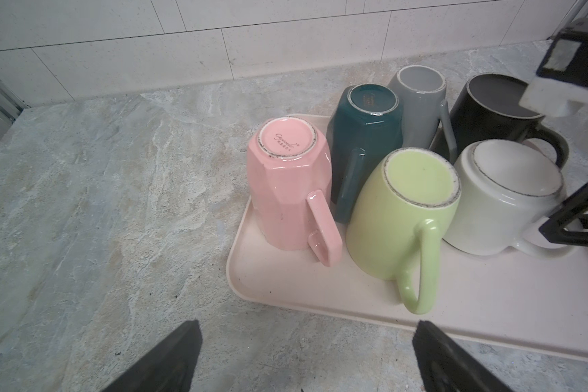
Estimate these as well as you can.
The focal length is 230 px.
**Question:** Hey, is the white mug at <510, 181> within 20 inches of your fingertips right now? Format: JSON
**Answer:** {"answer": true}

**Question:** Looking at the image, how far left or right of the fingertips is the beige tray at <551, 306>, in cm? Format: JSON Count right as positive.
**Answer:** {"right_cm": 23.8}

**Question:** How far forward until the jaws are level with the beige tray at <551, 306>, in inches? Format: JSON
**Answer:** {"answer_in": 3.5}

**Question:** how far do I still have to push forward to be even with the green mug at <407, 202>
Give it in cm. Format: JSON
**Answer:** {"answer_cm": 7.8}

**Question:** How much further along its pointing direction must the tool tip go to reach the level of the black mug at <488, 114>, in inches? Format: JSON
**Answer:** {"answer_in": 7.0}

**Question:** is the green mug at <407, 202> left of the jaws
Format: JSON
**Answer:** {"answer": false}

